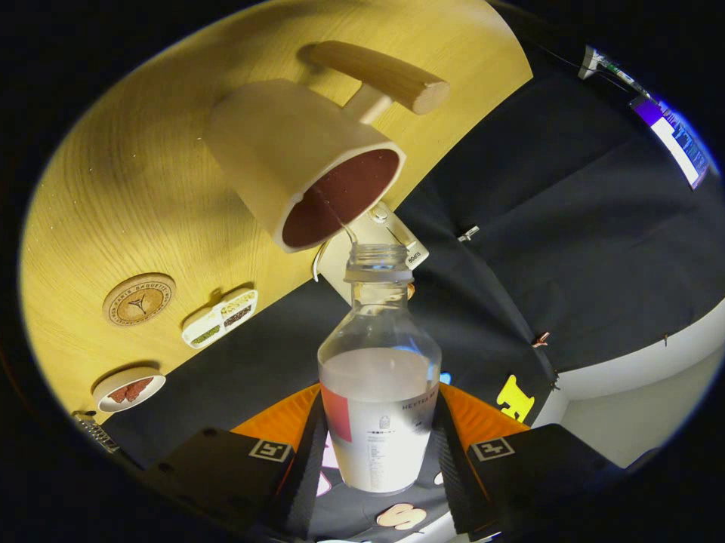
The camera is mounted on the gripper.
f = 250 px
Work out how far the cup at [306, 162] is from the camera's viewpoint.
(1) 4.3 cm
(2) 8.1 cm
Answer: (2)
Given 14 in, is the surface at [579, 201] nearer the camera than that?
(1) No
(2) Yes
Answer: (1)
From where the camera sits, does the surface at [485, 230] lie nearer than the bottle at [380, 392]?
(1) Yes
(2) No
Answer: (2)
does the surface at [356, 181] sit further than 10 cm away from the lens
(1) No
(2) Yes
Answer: (2)
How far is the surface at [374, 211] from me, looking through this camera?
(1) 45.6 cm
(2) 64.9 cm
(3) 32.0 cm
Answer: (1)
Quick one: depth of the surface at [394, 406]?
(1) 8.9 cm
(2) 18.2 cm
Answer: (1)
